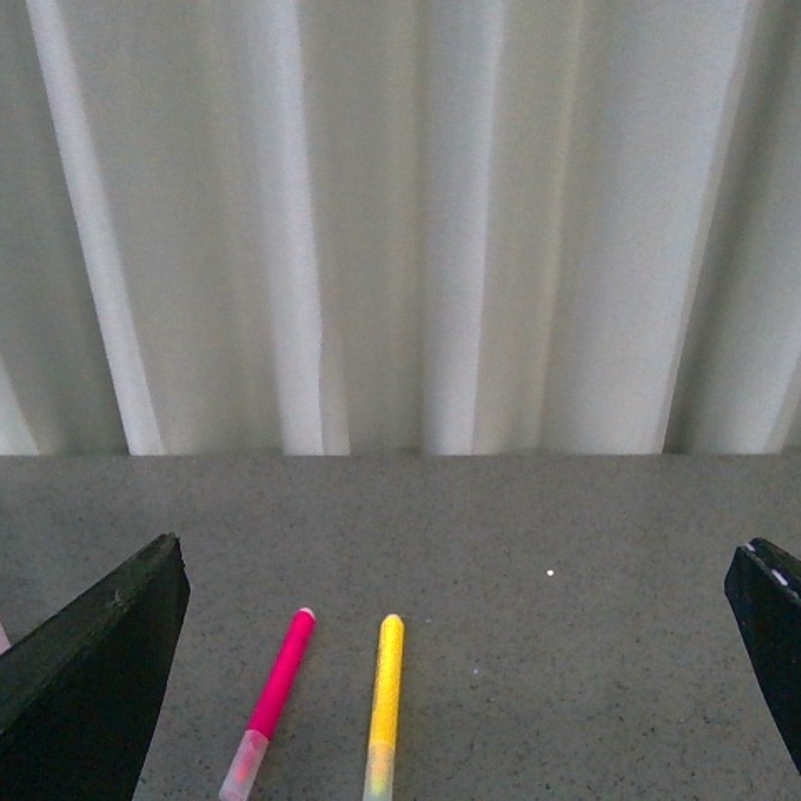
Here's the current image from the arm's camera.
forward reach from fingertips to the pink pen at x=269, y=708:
17 cm
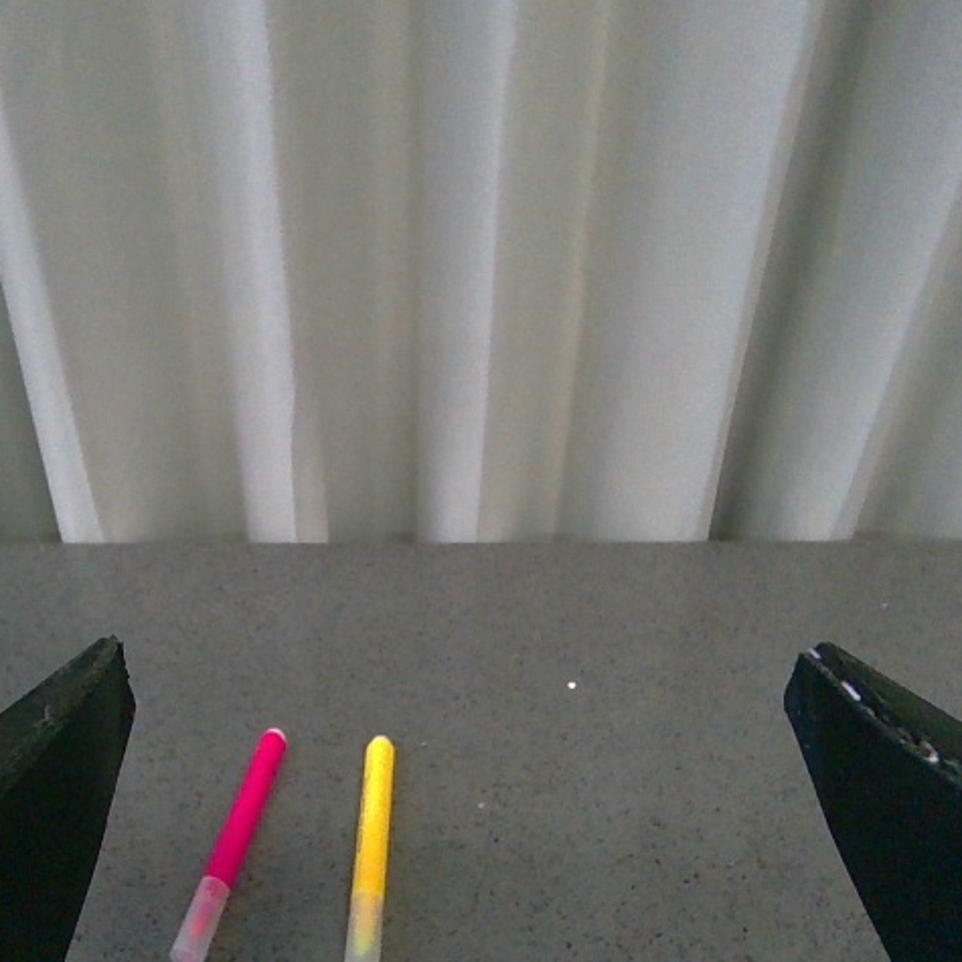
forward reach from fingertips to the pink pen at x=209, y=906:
14 cm
